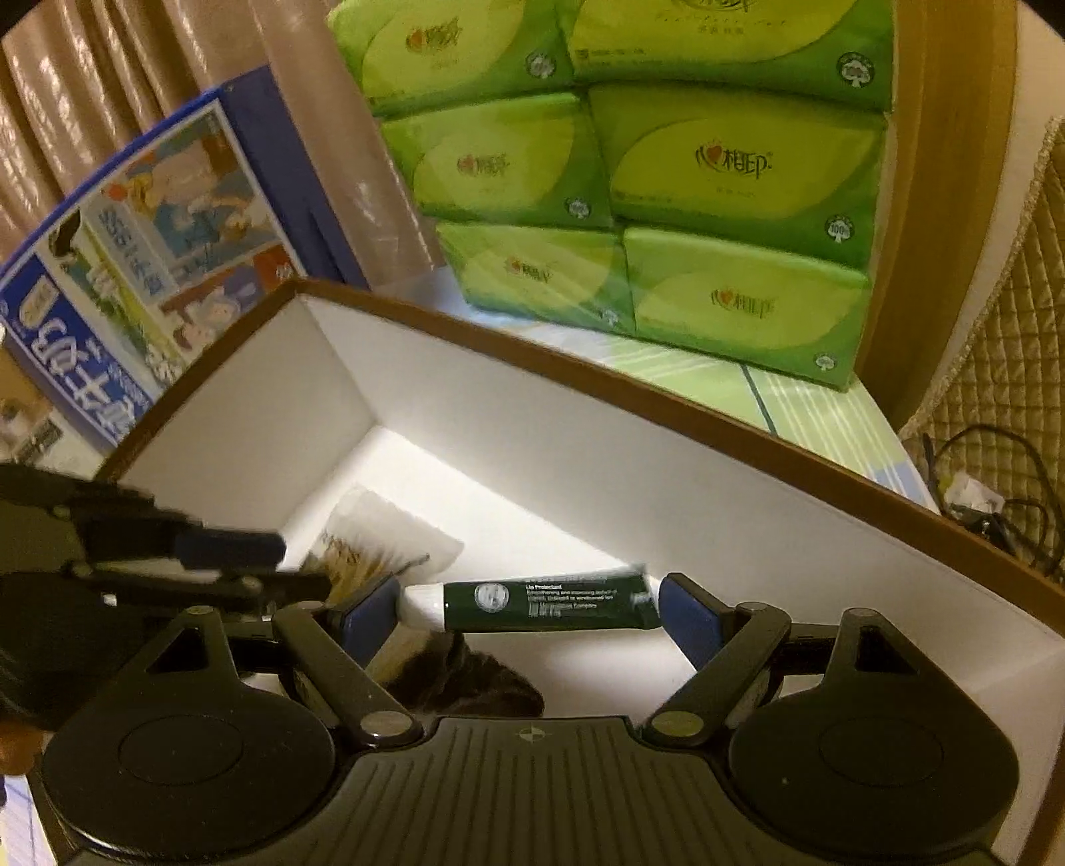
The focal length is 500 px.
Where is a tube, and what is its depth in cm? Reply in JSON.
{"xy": [546, 605], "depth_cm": 13.5}
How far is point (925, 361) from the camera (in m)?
0.58
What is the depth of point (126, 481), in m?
0.18
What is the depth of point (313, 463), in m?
0.28
